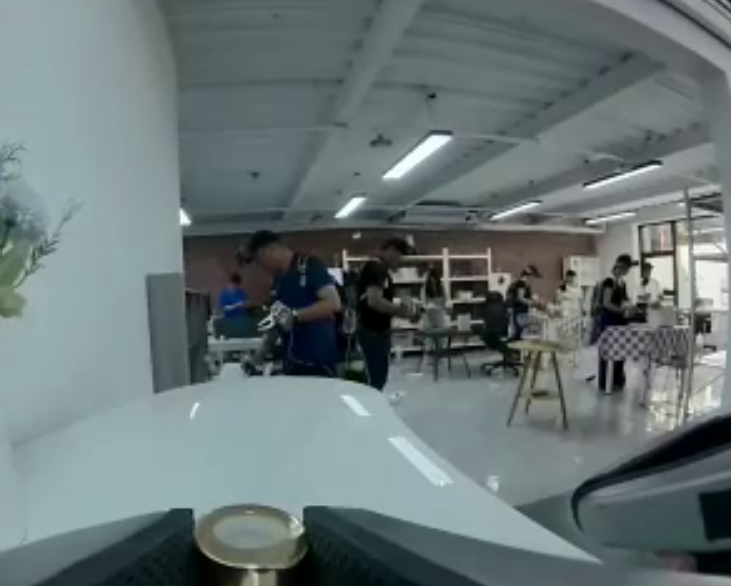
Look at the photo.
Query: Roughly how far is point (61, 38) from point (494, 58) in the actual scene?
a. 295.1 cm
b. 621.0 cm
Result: a. 295.1 cm
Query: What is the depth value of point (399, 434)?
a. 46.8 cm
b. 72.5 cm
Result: a. 46.8 cm
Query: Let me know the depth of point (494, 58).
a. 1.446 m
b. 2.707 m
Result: b. 2.707 m
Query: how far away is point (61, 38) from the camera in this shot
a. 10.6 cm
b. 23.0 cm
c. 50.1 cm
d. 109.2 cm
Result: c. 50.1 cm
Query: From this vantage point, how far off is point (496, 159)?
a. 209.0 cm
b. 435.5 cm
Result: b. 435.5 cm
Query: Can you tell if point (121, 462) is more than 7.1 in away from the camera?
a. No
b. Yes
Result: b. Yes
